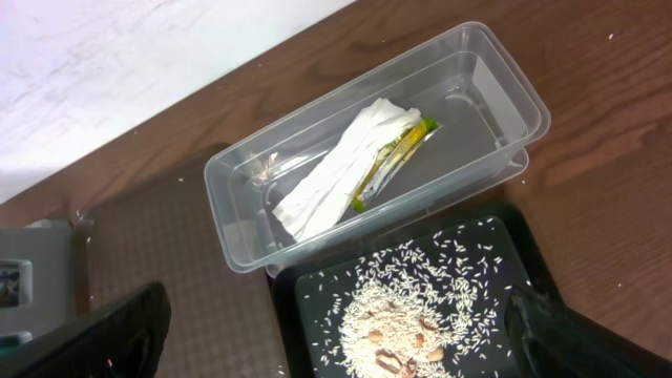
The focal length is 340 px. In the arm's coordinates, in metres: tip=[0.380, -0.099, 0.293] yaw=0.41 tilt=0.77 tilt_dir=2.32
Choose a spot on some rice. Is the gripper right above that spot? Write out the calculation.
Rice: at (408, 321)
Going straight down, the gripper lands at: (417, 295)
Error right in the image ≈ -0.010 m
Error up in the image ≈ -0.027 m
Image right, in the arm's axes = (cos(yaw), sin(yaw)) = (cos(0.41), sin(0.41)) = (0.917, 0.399)
Image up, in the arm's axes = (-sin(yaw), cos(yaw)) = (-0.399, 0.917)
Move = error right * image right + error up * image up = -0.010 * (0.917, 0.399) + (-0.027) * (-0.399, 0.917) = (0.002, -0.029) m
Target = tip + move = (0.380, -0.099) + (0.002, -0.029) = (0.382, -0.128) m
Distance to move = sqrt(0.002^2 + (-0.029)^2) = 0.029 m
Lined up (within 0.02 m)? 0.029 >= 0.02, so no
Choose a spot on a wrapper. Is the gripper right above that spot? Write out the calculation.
Wrapper: at (397, 157)
Going straight down, the gripper lands at: (417, 295)
Error right in the image ≈ -0.010 m
Error up in the image ≈ 0.147 m
Image right, in the arm's axes = (cos(yaw), sin(yaw)) = (cos(0.41), sin(0.41)) = (0.917, 0.399)
Image up, in the arm's axes = (-sin(yaw), cos(yaw)) = (-0.399, 0.917)
Move = error right * image right + error up * image up = -0.010 * (0.917, 0.399) + 0.147 * (-0.399, 0.917) = (-0.068, 0.131) m
Target = tip + move = (0.380, -0.099) + (-0.068, 0.131) = (0.312, 0.032) m
Distance to move = sqrt((-0.068)^2 + 0.131^2) = 0.148 m
Lined up (within 0.02 m)? 0.148 >= 0.02, so no
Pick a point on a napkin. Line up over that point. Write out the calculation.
Napkin: at (336, 172)
Going straight down, the gripper lands at: (417, 295)
Error right in the image ≈ -0.084 m
Error up in the image ≈ 0.139 m
Image right, in the arm's axes = (cos(yaw), sin(yaw)) = (cos(0.41), sin(0.41)) = (0.917, 0.399)
Image up, in the arm's axes = (-sin(yaw), cos(yaw)) = (-0.399, 0.917)
Move = error right * image right + error up * image up = -0.084 * (0.917, 0.399) + 0.139 * (-0.399, 0.917) = (-0.132, 0.094) m
Target = tip + move = (0.380, -0.099) + (-0.132, 0.094) = (0.248, -0.005) m
Distance to move = sqrt((-0.132)^2 + 0.094^2) = 0.162 m
Already lined up (within 0.02 m)? 0.162 >= 0.02, so no
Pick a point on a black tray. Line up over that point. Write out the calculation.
Black tray: at (314, 314)
Going straight down, the gripper lands at: (417, 295)
Error right in the image ≈ -0.117 m
Error up in the image ≈ -0.022 m
Image right, in the arm's axes = (cos(yaw), sin(yaw)) = (cos(0.41), sin(0.41)) = (0.917, 0.399)
Image up, in the arm's axes = (-sin(yaw), cos(yaw)) = (-0.399, 0.917)
Move = error right * image right + error up * image up = -0.117 * (0.917, 0.399) + (-0.022) * (-0.399, 0.917) = (-0.099, -0.067) m
Target = tip + move = (0.380, -0.099) + (-0.099, -0.067) = (0.281, -0.166) m
Distance to move = sqrt((-0.099)^2 + (-0.067)^2) = 0.120 m
Already lined up (within 0.02 m)? 0.120 >= 0.02, so no
